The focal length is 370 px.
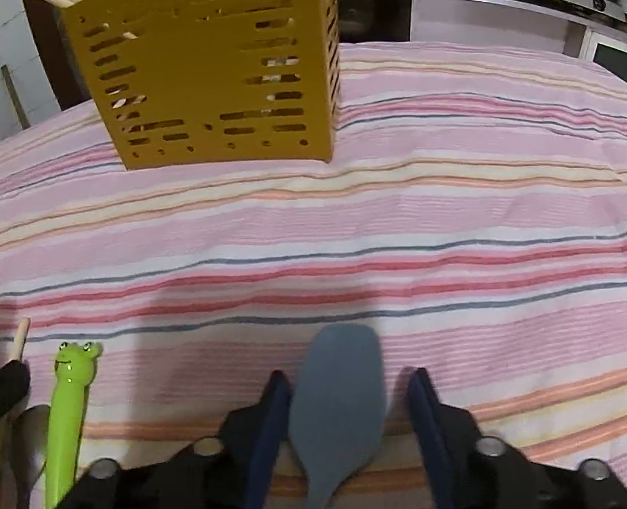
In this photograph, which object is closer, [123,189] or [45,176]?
[123,189]

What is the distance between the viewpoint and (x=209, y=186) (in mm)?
202

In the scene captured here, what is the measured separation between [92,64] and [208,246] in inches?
5.57

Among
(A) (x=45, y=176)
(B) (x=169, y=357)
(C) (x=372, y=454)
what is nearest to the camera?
(C) (x=372, y=454)

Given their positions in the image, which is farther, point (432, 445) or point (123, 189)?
point (123, 189)

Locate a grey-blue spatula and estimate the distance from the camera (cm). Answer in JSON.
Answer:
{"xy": [339, 403], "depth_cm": 11.1}

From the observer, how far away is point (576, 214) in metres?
0.158

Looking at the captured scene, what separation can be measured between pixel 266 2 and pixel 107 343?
0.559 ft

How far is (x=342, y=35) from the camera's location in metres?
0.890

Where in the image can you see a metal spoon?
(29, 438)

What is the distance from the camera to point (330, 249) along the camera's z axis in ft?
0.519

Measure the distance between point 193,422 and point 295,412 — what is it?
1.53 inches

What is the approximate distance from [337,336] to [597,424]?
4.17 inches

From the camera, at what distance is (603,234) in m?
0.147

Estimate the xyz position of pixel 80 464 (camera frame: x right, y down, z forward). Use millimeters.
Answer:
(-95, 79, 105)

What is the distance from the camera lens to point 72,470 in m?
0.100

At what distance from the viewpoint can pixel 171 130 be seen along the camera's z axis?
207mm

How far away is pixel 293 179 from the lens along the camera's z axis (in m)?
0.196

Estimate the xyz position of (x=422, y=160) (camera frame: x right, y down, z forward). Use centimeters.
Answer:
(6.0, -5.4, 19.4)
